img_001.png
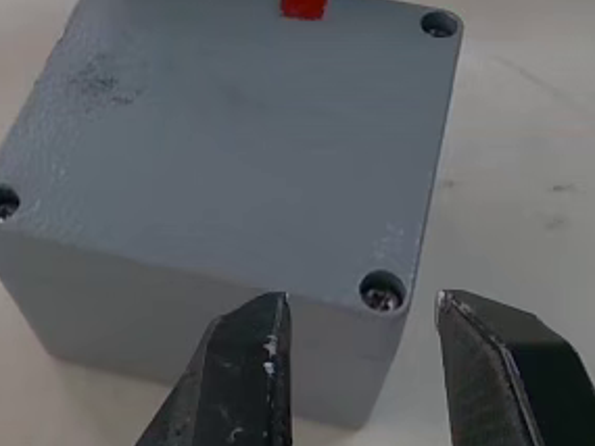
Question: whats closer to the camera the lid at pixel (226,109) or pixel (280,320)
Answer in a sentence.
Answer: It looks like pixel (280,320) is nearer.

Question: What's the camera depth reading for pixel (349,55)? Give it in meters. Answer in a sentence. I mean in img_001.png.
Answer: It's about 0.158 m away.

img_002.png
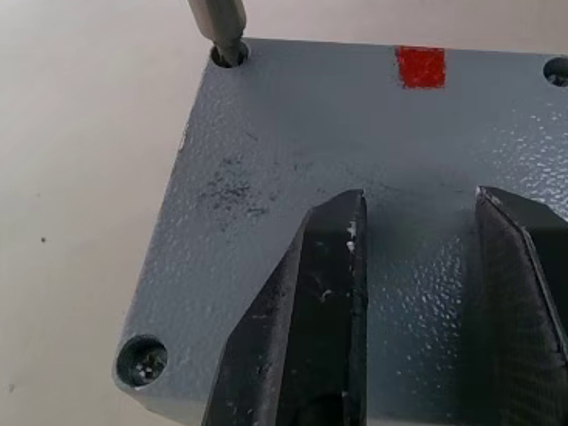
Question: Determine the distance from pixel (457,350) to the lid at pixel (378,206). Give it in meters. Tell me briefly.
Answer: ~0.027 m

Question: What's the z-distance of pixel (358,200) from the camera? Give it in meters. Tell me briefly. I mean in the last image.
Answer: Roughly 0.094 m.

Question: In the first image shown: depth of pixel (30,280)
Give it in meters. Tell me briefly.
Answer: Estimated at 0.146 m.

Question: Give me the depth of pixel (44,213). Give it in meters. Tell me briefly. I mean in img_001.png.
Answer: Close to 0.135 m.

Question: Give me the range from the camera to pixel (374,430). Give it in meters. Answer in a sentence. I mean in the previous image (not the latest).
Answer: I'd say 0.175 m.

